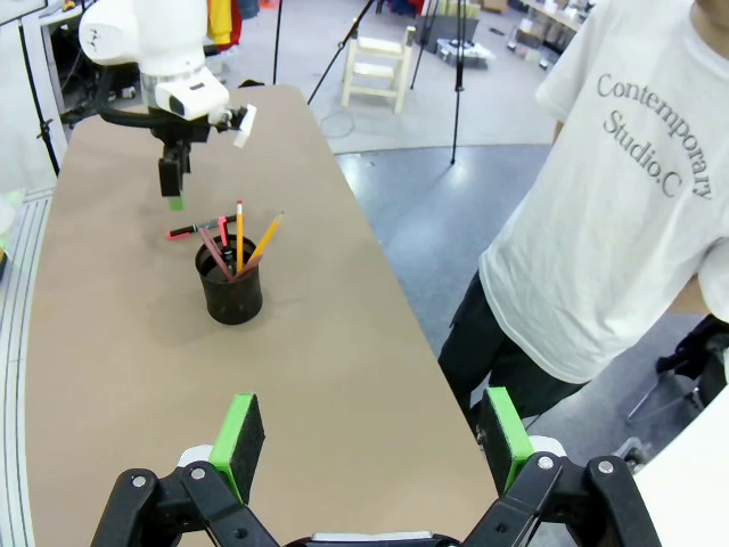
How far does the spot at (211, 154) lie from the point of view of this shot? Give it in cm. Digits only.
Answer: 78.1
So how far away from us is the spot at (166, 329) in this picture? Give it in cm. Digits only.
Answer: 53.7
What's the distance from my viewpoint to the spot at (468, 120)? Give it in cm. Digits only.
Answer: 291.5
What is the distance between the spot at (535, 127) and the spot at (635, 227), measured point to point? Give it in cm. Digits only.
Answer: 308.0
